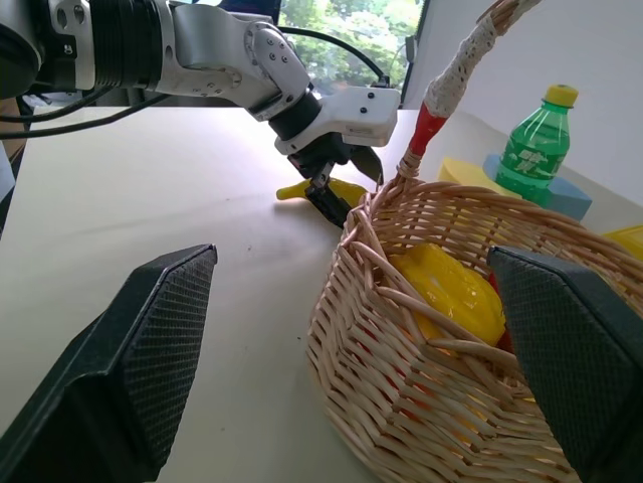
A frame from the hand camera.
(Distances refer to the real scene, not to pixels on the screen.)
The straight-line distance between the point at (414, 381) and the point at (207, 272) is 12.2 centimetres.
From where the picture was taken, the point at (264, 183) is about 47.7 centimetres away.
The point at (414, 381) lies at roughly 17.8 centimetres from the camera.
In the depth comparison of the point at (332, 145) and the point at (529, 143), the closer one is the point at (332, 145).
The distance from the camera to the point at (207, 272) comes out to 9.6 centimetres.
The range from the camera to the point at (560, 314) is 7.2 centimetres.
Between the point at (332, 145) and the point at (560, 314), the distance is 30.8 centimetres.
